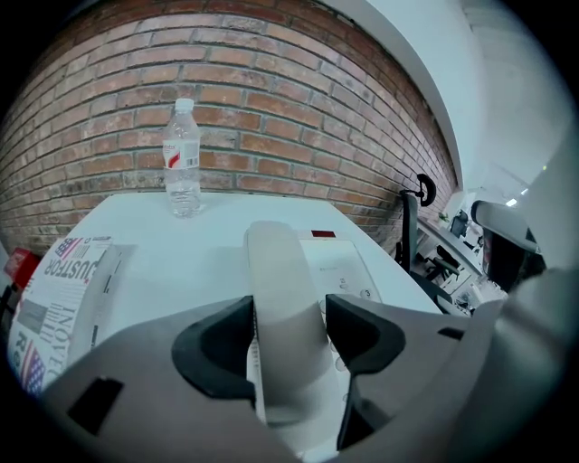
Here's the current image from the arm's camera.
**How much distance separates the camera from point [327, 112]? Measure in inches. Format: JSON**
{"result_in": 13.9}

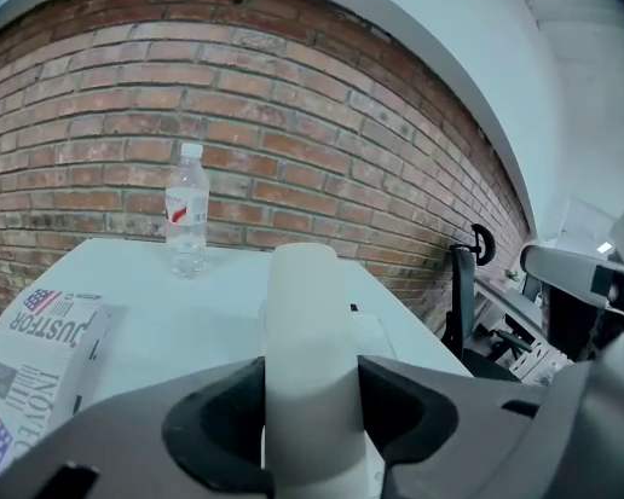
**How much distance separates the camera from the handset @ [304, 313]? Measure in inches. Format: JSON**
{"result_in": 3.4}

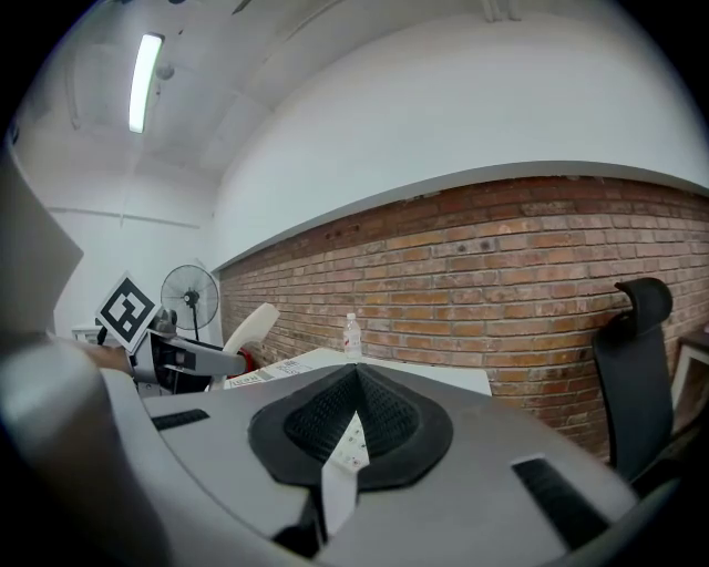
**How much distance separates the camera from the handset @ [249, 329]? Measure in inches. Format: JSON**
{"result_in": 8.0}

